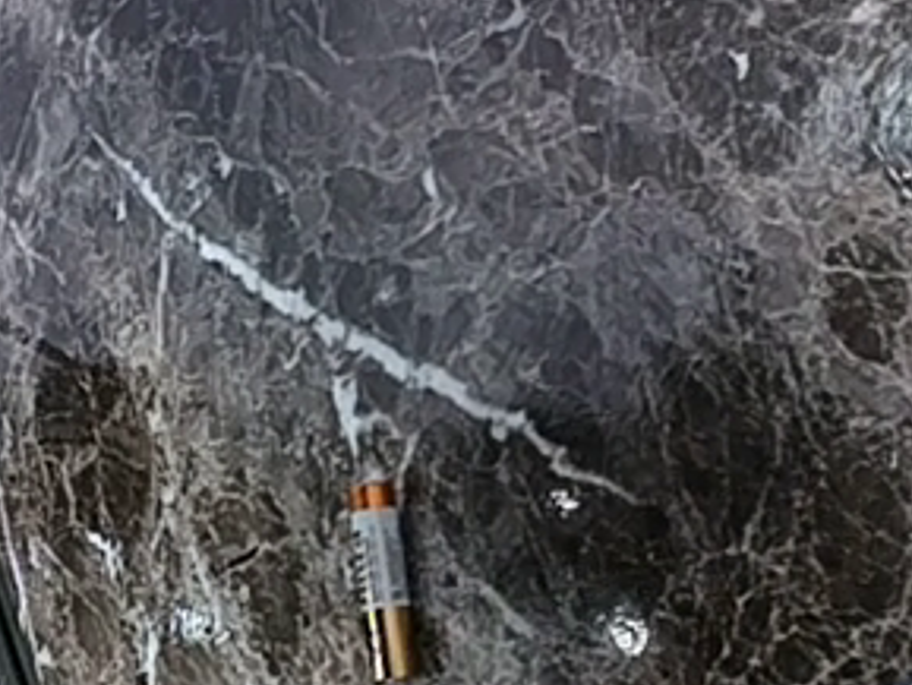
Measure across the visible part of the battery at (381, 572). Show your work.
Actual span ~ 4.3 cm
Edges: (368, 481), (397, 681)
Apparent span = sqrt((397 - 368)**2 + (681 - 481)**2) = 202 px
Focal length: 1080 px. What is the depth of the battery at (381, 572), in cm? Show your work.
Distance = focal length * actual span / apparent span = 1080 * 4.3 / 202 = 23.0 cm
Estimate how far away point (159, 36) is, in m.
0.357
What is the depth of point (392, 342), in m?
0.242
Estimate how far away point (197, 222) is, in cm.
32.1
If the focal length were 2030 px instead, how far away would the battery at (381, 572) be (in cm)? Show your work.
Distance = focal length * actual span / apparent span = 2030 * 4.3 / 202 = 43.2 cm
